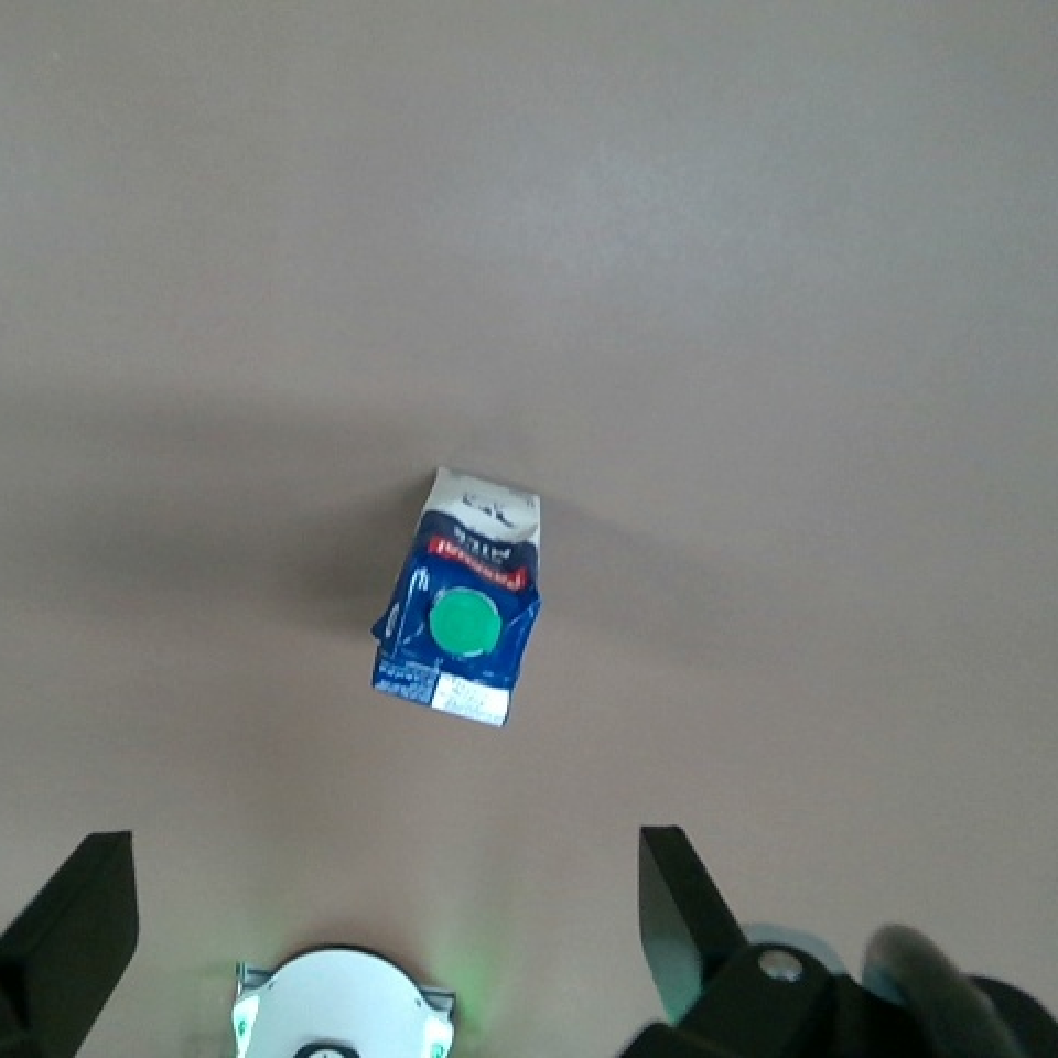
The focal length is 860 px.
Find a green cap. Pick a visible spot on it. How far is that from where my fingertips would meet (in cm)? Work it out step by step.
Where the fingertips would meet: at (387, 843), depth ≈ 16.4 cm
Green cap: at (466, 622), depth ≈ 41.5 cm
Ahead = object depth - fingertip depth = 41.5 - 16.4 = 25.1 cm
Right of the fingertips ≈ 2.2 cm
Down from the fingertips ≈ -1.6 cm
Total distance = √(ahead² + right² + down²) = √(25.1² + 2.2² + (-1.6)²) = 25.2 cm
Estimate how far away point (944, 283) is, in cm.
55.7
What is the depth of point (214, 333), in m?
0.587
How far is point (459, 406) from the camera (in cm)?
59.2
